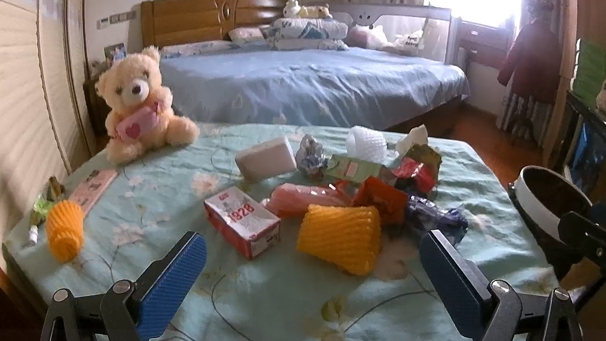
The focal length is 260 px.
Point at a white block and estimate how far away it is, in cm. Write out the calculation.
Location: (264, 158)
Endpoints: (239, 169), (293, 152)
Size in the image = √((293 − 239)² + (169 − 152)²) = 57 px
True size ≈ 8.2 cm
Depth = focal length × true size ÷ size in the image = 260 × 8.2 ÷ 57 = 37.4 cm
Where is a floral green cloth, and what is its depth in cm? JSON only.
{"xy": [256, 310], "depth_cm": 20.1}
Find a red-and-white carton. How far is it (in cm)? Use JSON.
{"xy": [242, 220], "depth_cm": 27.0}
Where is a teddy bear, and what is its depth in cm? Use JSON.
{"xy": [135, 107], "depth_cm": 39.1}
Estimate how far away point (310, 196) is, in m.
0.297
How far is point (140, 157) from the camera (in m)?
0.432
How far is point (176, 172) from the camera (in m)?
0.397
